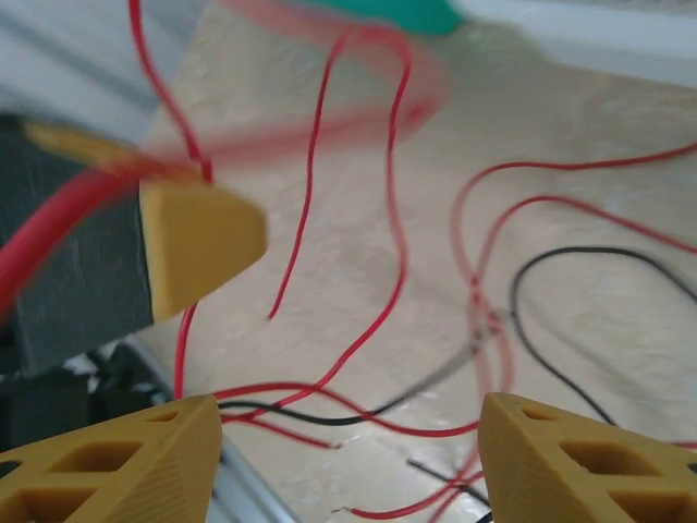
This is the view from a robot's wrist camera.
To move the white basket at (645, 38) farther from the middle of the picture, which way would it have to go, right or left?
Right.
Suppose a half-photo thumbnail must exclude the part of the white basket at (645, 38). Which half, right or left, should it show?
Left.
